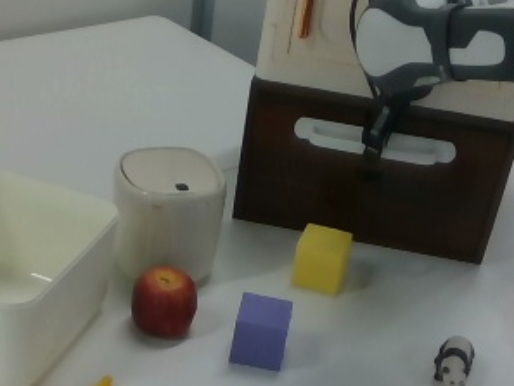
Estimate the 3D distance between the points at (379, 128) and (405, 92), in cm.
5.2
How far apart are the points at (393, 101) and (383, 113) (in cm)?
2.1
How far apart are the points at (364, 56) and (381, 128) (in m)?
0.206
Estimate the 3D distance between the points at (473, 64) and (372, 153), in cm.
40.3
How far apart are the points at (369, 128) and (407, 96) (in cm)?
5.7
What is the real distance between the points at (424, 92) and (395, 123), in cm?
6.5
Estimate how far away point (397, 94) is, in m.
1.211
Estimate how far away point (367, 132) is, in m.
1.238
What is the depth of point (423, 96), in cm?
121.5
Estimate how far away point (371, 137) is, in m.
1.254
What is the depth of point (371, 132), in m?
1.235
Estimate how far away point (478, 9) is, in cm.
91.3
